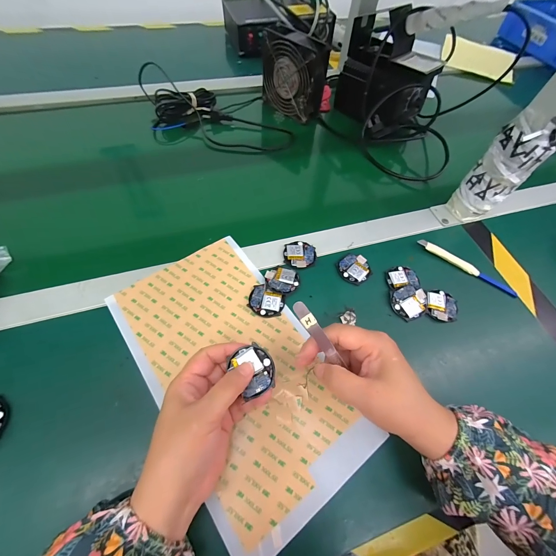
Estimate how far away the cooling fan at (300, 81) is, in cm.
50.5
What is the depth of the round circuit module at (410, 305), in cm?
33.9
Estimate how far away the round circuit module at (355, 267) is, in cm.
36.0
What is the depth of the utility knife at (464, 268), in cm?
37.1
